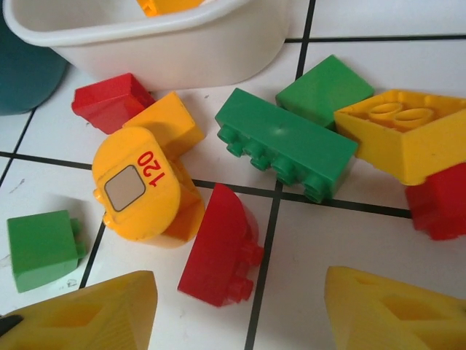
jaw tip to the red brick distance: 2.7cm.
